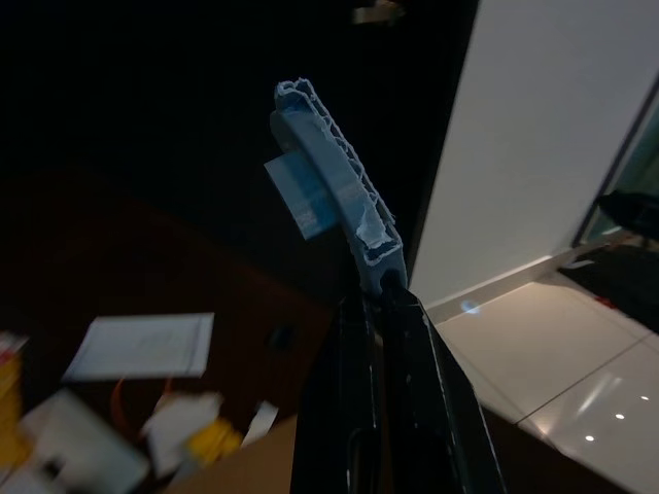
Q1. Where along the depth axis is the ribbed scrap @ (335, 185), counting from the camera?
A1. Around 10.7 cm.

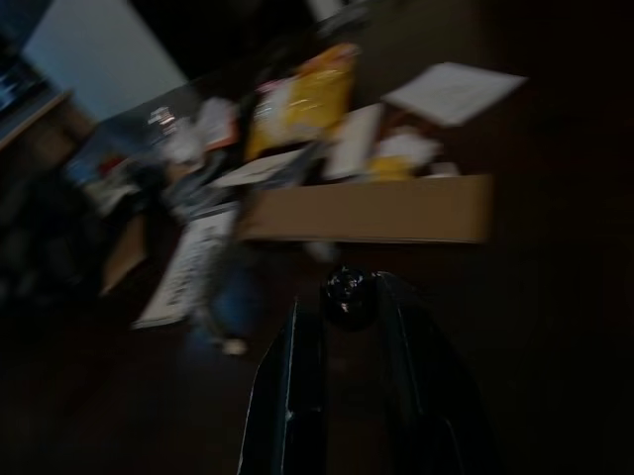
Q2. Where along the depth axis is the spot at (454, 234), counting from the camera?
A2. Around 19.5 cm.

